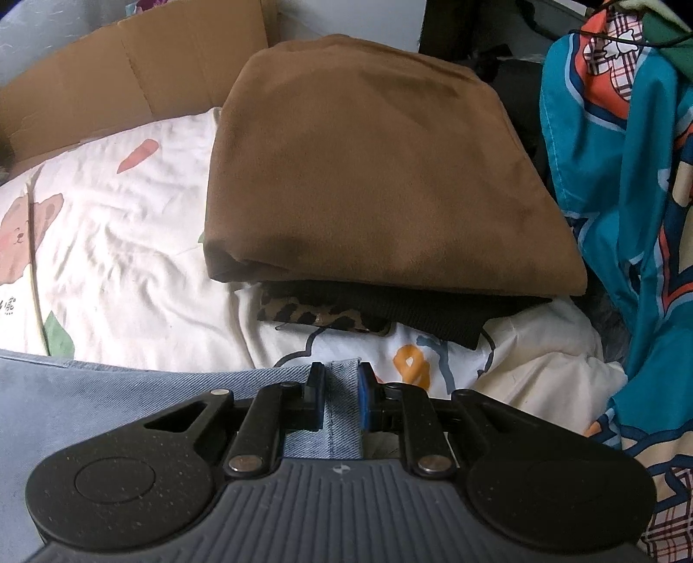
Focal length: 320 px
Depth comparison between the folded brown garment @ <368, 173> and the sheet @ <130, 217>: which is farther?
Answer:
The sheet.
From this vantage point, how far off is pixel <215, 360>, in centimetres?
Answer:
20.6 cm.
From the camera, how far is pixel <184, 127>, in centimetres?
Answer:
38.9 cm.
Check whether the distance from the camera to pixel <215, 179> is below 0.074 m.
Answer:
No.
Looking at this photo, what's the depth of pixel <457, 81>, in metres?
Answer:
0.294 m.
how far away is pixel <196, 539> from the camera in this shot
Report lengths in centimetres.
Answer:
3.5 cm.
